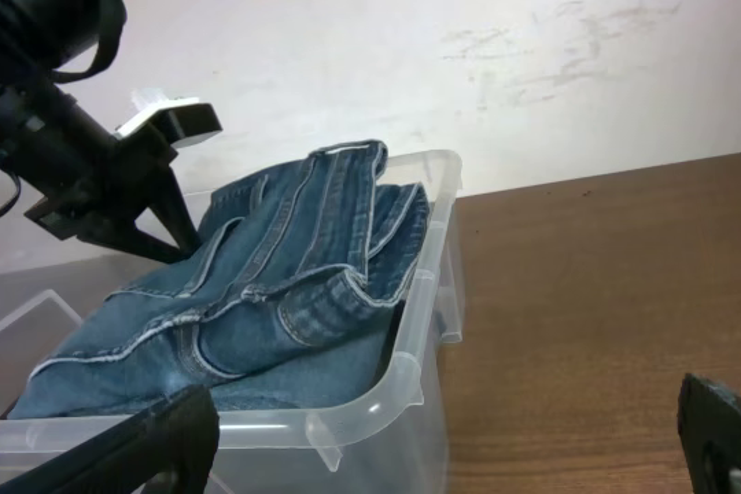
The horizontal offset in the image from the tool tip to the blue garment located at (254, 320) is 90 mm to the left.
The straight-line distance between the gripper tips and the container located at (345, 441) is 68 mm.
Ignoring sideways offset, the blue garment is ahead of the fingertips along the tool axis by 118 mm.
